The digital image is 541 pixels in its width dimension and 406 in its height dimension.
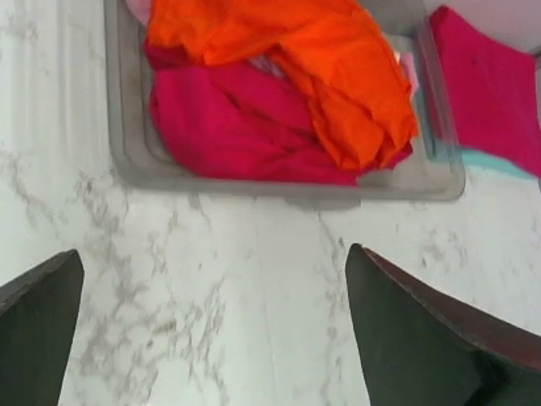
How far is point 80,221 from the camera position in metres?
0.477

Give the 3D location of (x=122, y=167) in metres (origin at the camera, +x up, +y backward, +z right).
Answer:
(0.035, -0.495, -0.145)

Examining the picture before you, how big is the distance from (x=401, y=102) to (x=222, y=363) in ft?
1.091

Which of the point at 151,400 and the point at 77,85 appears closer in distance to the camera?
the point at 151,400

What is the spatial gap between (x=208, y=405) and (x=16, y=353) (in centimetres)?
42.7

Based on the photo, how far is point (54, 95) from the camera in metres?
0.499

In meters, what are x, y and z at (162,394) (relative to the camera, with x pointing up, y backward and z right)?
(-0.177, -0.471, -0.101)

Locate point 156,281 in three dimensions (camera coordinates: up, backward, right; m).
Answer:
(-0.076, -0.499, -0.112)

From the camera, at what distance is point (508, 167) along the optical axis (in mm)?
816

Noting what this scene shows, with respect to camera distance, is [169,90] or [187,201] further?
[187,201]

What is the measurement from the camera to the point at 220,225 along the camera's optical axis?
0.551 m

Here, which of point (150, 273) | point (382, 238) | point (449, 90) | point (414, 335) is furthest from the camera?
point (449, 90)

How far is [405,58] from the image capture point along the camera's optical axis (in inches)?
26.67

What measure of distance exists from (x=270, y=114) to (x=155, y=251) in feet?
0.613

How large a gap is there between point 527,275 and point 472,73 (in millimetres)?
300

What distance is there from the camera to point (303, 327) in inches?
22.31

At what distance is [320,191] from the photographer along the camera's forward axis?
527mm

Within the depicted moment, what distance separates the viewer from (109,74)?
0.477 m

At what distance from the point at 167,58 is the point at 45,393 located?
45.3cm

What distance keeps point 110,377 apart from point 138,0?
0.374 metres

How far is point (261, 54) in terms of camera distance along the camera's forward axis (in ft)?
1.734

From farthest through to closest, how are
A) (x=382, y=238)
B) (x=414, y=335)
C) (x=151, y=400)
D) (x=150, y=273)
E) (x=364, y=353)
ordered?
(x=382, y=238)
(x=150, y=273)
(x=151, y=400)
(x=364, y=353)
(x=414, y=335)

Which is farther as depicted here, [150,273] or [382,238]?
[382,238]
